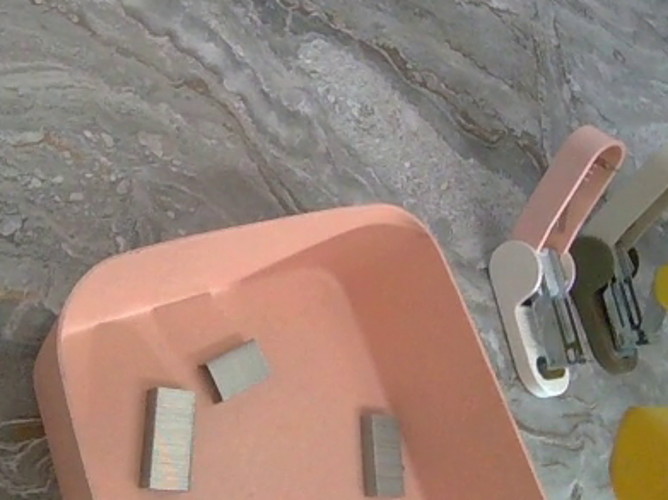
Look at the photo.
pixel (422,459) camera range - 240 millimeters
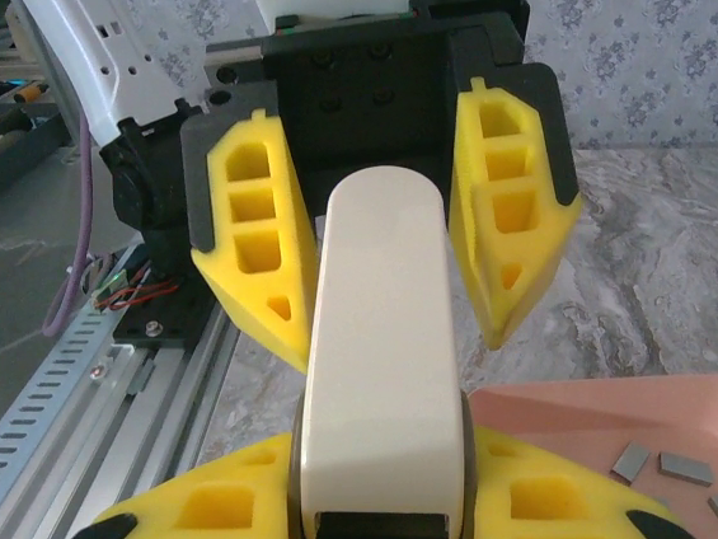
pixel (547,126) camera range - 122 millimeters
